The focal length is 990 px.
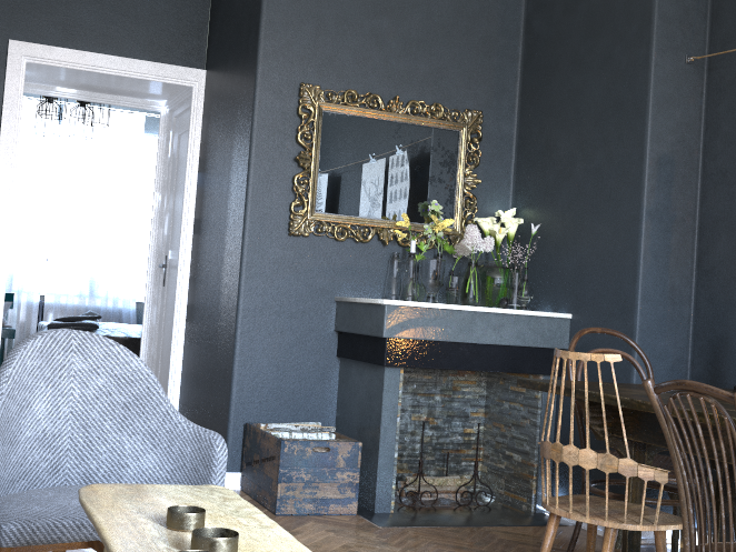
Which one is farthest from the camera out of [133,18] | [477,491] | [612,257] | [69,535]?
[133,18]

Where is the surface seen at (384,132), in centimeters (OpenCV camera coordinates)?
(8, -74, 509)

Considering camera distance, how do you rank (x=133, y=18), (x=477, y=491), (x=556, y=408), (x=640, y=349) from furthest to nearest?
(x=133, y=18)
(x=477, y=491)
(x=556, y=408)
(x=640, y=349)

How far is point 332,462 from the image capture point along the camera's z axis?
4.37 meters

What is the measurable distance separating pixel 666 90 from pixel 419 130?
4.21 feet

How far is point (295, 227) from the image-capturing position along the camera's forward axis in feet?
16.1

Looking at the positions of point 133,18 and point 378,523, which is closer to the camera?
point 378,523

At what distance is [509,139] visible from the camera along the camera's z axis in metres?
5.41

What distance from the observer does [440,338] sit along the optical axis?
457 cm

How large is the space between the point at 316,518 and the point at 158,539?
284 centimetres

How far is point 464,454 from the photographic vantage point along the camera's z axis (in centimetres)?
525

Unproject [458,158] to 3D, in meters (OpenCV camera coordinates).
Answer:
(0.48, -0.63, 5.26)

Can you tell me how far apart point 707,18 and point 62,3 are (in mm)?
3476

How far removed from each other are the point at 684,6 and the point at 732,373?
1654mm

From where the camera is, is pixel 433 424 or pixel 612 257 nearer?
pixel 612 257

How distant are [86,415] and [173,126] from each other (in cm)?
433

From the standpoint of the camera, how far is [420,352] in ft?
14.9

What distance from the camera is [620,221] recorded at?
14.9ft

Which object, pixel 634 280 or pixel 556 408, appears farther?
pixel 556 408

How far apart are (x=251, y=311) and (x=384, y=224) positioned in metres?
0.82

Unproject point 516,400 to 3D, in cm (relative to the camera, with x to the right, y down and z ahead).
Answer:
(74, 63, 502)

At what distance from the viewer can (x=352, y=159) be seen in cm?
502

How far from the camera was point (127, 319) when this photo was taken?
10117mm
